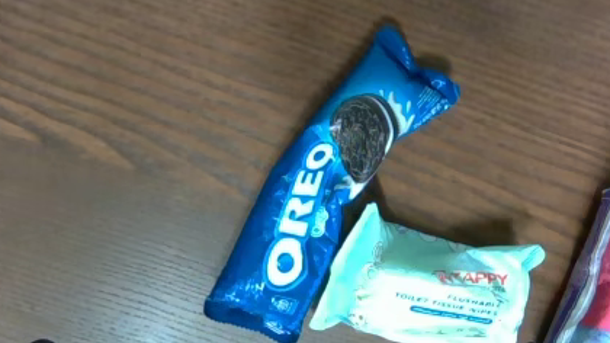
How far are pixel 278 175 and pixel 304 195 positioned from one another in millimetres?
21

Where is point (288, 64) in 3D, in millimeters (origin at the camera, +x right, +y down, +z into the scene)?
(-11, -65, 294)

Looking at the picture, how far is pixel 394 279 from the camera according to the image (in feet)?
0.85

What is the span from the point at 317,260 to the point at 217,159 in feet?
0.29

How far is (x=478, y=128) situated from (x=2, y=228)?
30.4 cm

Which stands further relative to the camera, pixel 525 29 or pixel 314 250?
pixel 525 29

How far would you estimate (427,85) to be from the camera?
10.87 inches

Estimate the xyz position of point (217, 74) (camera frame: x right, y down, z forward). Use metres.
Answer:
(-0.054, -0.059, 0.292)

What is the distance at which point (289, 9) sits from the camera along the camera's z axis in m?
0.29

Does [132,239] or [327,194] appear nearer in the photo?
[327,194]

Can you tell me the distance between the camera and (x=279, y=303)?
0.27m

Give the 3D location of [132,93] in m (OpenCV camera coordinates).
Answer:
(-0.106, -0.048, 0.289)

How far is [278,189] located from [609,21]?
232 mm

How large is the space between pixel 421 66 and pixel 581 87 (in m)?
0.10

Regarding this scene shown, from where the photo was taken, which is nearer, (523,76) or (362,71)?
(362,71)

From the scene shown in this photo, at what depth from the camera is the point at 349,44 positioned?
0.30m

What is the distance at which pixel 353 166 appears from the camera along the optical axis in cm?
26.7

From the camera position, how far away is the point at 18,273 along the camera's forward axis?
28.3 cm

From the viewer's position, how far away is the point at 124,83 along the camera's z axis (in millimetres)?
288

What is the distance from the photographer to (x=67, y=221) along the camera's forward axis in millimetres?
286
